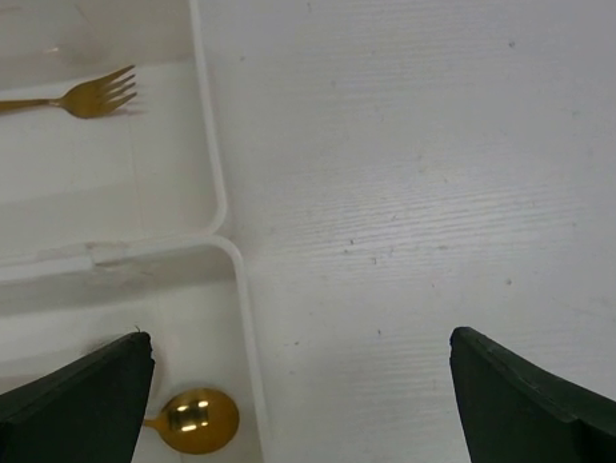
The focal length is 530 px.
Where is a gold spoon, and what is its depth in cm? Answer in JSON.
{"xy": [194, 419], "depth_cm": 31.5}
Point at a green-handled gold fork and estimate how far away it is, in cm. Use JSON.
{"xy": [88, 95], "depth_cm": 33.3}
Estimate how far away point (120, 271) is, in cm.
25.6
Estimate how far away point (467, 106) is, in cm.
33.4
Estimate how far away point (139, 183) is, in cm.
33.3
